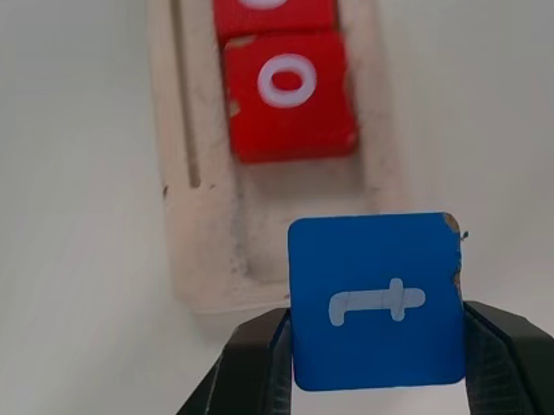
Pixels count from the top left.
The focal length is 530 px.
Edge to edge, the red tile @ 288,103 spans 3.0cm.
The distance from the camera to the red tile @ 288,103 comes out to 13.4cm.
